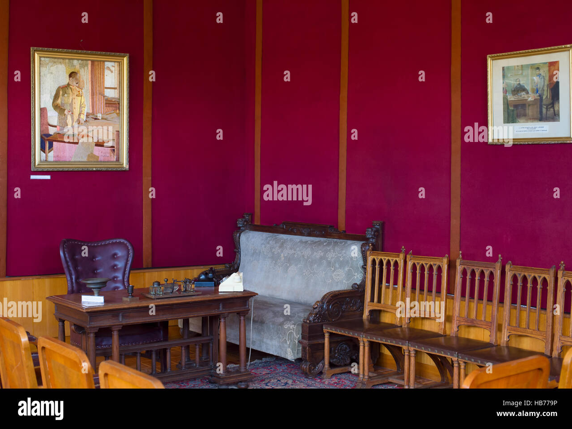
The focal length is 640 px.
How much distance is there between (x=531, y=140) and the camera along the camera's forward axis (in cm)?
461

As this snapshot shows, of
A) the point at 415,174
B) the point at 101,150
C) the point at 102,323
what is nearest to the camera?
the point at 102,323

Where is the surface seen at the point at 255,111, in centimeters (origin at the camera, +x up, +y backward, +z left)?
(119, -734, 35)

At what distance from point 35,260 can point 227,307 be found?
233 centimetres

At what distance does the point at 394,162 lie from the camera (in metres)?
5.71

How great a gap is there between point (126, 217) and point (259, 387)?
2.63m

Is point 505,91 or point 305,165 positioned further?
point 305,165

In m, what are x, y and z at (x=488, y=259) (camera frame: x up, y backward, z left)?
(-0.35, -4.95, -1.57)

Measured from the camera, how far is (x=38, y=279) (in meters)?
6.14

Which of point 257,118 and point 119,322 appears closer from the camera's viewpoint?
point 119,322

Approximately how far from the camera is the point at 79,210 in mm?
6423

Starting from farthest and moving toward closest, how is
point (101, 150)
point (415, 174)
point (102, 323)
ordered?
point (101, 150)
point (415, 174)
point (102, 323)

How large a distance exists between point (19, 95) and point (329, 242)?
327 centimetres

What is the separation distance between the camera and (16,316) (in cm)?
603

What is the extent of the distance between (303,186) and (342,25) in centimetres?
167

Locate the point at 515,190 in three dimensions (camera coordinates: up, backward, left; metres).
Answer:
(0.18, -4.76, -1.71)

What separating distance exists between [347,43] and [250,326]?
285 centimetres

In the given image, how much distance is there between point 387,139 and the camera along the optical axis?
5775 millimetres

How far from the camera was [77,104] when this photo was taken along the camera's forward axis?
6341 mm

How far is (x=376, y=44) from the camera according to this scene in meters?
5.88

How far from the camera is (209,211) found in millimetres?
7272

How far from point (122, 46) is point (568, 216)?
183 inches
